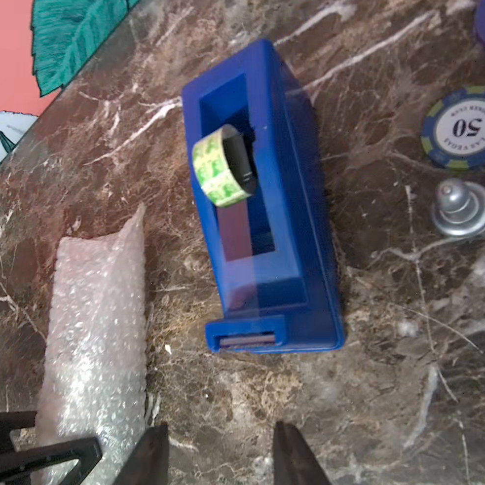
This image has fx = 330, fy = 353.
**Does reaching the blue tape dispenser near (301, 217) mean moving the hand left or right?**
I'd say right.

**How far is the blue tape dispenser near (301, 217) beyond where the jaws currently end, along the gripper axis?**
97 millimetres forward.

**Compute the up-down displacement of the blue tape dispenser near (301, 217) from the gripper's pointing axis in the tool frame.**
Target offset 28 millimetres up.

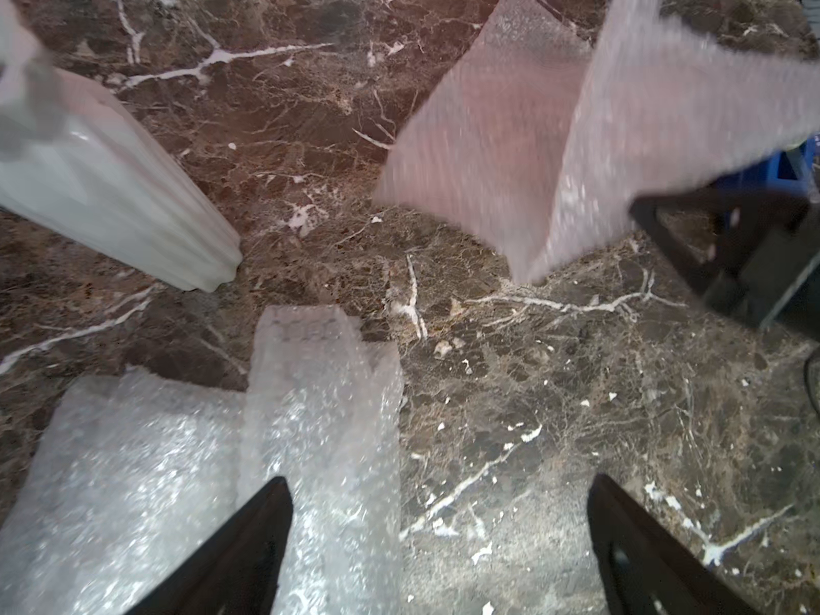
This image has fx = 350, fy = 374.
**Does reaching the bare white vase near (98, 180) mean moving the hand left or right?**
I'd say left.

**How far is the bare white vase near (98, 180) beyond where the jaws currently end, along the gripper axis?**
85 millimetres forward.

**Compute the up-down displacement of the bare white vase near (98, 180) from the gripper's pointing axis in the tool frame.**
Target offset 65 millimetres up.

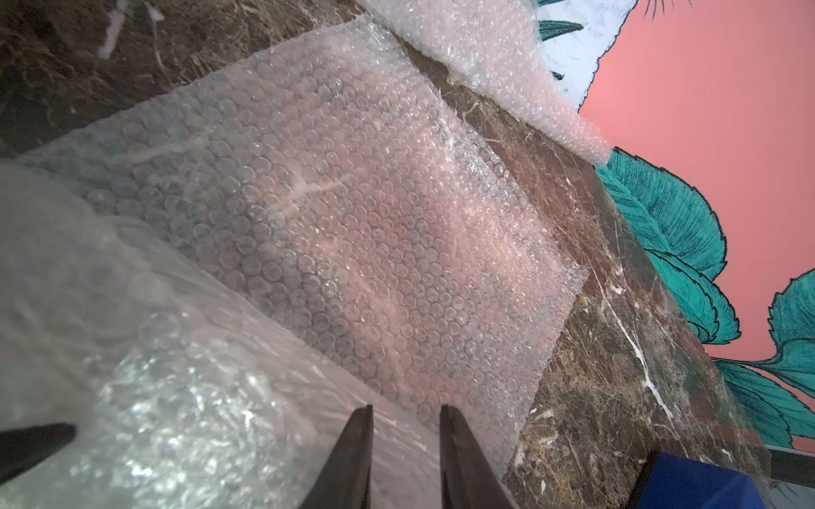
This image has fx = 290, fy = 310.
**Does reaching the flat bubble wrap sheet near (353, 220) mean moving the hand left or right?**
I'd say left.

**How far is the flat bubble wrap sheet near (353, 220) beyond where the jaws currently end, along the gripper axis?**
121 millimetres forward.

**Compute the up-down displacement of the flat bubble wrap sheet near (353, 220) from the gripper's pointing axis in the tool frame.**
Target offset 25 millimetres up.

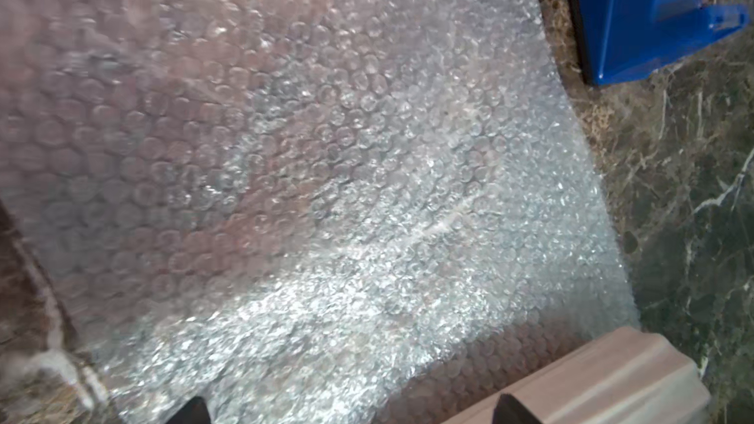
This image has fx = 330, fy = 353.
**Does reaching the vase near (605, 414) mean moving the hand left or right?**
I'd say right.

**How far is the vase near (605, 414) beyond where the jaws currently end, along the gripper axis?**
47 millimetres forward.

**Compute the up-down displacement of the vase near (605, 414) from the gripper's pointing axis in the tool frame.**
Target offset 69 millimetres down.

